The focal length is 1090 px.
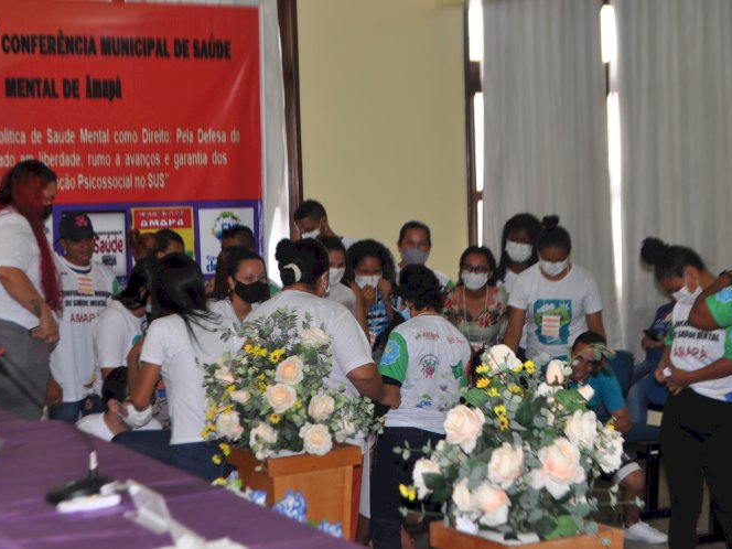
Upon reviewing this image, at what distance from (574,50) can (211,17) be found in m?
2.47

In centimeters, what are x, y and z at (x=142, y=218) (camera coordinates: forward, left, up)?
(653, 134, 33)

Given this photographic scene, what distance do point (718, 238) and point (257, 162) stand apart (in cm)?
299

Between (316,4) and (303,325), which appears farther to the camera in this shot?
(316,4)

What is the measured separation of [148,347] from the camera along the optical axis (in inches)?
144

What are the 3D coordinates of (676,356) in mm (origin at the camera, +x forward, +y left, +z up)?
(4334, -1227, -325)

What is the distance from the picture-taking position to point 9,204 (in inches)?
179

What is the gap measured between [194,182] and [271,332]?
3.20 m

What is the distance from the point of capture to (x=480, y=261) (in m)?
5.66

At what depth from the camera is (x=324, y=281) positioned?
160 inches

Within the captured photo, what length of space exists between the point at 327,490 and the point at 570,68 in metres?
4.66

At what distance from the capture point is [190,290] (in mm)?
3706

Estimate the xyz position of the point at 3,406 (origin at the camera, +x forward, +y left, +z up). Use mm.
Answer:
(4246, 1412, -514)

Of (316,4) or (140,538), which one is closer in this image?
(140,538)

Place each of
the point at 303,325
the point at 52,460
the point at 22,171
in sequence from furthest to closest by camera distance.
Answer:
the point at 22,171, the point at 303,325, the point at 52,460

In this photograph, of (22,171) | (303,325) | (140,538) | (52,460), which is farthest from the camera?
(22,171)

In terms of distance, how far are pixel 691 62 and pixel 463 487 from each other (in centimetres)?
533

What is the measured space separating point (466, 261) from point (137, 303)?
1785mm

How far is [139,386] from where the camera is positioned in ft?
12.1

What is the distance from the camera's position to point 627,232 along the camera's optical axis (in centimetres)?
723

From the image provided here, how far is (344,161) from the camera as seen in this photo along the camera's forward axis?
723cm

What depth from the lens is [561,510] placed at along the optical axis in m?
2.40

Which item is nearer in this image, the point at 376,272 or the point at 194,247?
the point at 376,272
